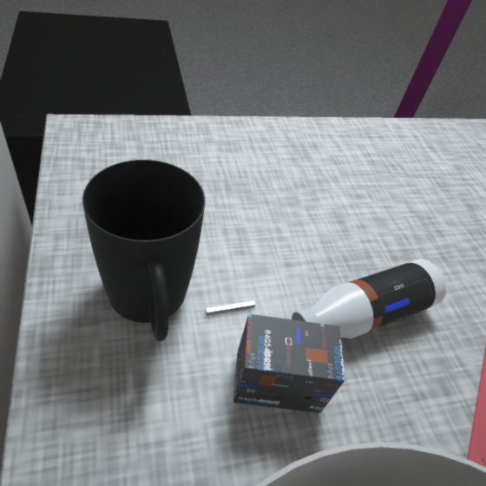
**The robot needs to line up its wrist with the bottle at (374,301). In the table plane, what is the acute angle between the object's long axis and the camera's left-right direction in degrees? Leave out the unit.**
25

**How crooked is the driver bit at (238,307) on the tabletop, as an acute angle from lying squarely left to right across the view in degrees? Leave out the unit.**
16

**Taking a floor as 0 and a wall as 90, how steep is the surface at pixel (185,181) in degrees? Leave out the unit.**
89

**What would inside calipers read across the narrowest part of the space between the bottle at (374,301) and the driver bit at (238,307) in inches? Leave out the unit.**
1.7

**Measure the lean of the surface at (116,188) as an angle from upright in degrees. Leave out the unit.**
2

